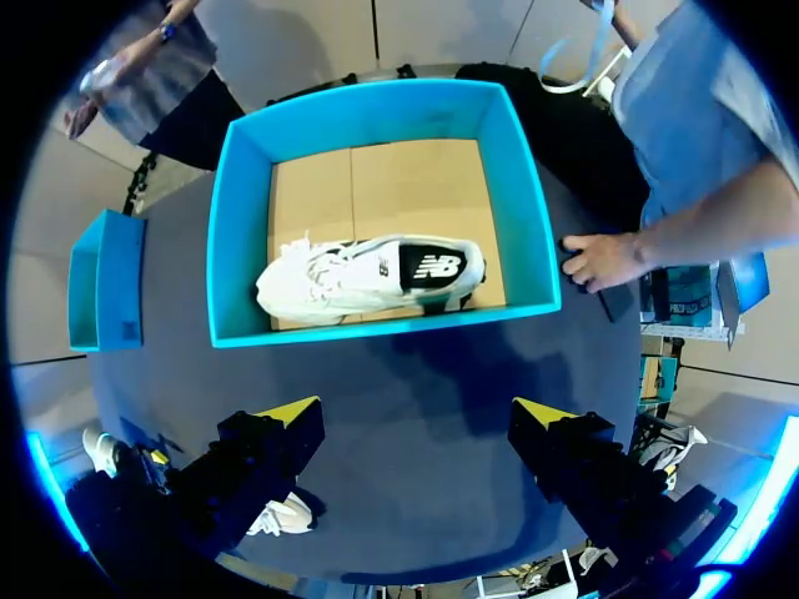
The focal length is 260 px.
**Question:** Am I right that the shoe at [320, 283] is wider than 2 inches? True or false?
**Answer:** true

